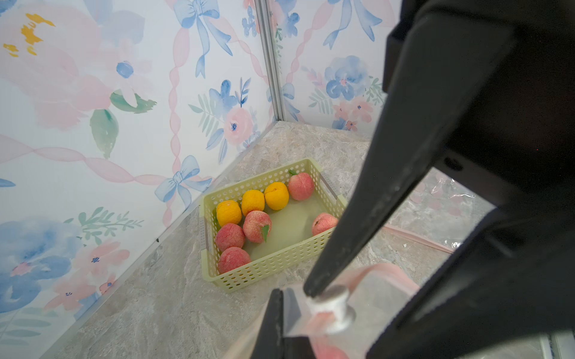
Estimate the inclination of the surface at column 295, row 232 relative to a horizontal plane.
1°
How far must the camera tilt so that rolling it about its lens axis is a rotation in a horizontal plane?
48°
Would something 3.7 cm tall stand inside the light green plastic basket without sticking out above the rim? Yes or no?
yes
